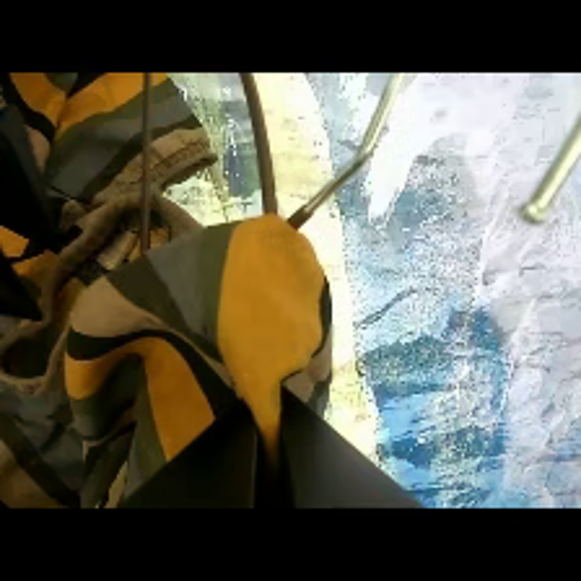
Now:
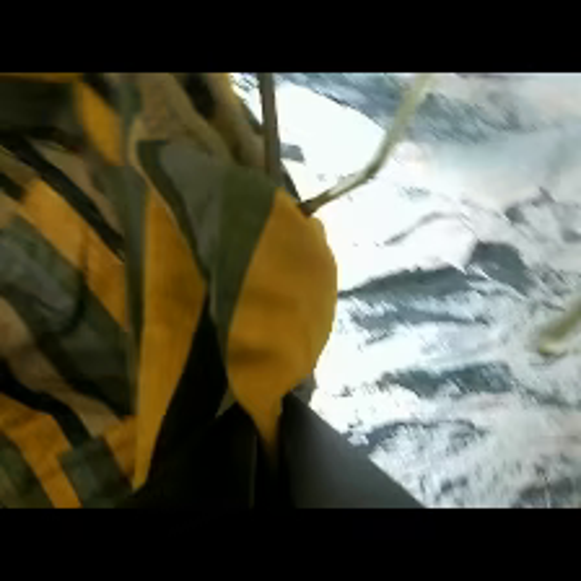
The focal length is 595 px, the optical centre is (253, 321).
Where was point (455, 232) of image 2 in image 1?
[421, 305]
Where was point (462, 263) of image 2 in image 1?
[433, 335]
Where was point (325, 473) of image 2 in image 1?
on the gripper
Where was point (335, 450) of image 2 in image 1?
on the gripper
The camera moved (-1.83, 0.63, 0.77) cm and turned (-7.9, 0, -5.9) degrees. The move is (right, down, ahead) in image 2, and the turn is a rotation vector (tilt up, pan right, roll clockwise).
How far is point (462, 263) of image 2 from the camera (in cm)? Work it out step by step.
Same point in image 1: (433, 335)
Lens distortion: small
Without the rotation = (433, 335) rotated by (7.9, 0, 5.9) degrees = (436, 271)
Disparity in x = 436 - 462 = -26 px
Pixels from centre = 436 - 253 = 183 px
Depth = (focal length · move right - pixels from centre · move ahead) / disparity = (595 · (-1.83) - 183 · 0.77) / (-26) = (-1088.85 - 140.91) / (-26) = -1229.76 / (-26) = 47.3 cm
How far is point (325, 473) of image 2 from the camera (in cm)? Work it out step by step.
Same point in image 1: it moves with the camera, so can't triangulate
Estimated depth ≈ 11.3 cm
